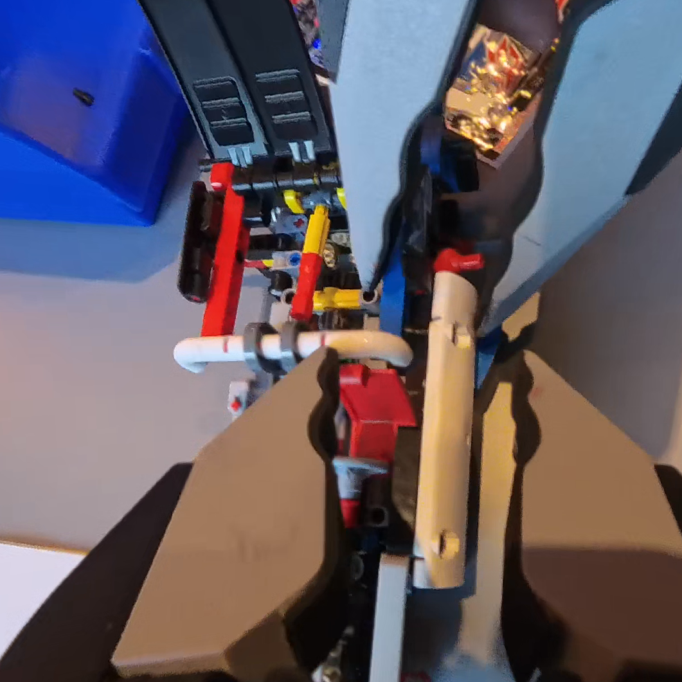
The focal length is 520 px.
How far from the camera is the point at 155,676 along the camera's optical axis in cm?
6.1

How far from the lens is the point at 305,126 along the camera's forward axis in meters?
0.185

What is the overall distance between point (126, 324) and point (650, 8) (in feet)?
0.798

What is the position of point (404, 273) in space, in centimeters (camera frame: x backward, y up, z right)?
(-16.4, 2.0, 2.2)

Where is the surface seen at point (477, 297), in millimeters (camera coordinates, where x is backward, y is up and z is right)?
(-171, 13, 48)

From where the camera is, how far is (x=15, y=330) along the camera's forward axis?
0.980 feet

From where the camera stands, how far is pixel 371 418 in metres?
0.168

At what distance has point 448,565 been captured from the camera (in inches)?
5.51

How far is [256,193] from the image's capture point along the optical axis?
7.96 inches

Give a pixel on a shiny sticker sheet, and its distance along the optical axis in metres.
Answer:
(492, 87), 0.244 metres

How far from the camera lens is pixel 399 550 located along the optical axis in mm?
146

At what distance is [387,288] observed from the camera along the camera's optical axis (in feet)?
0.559
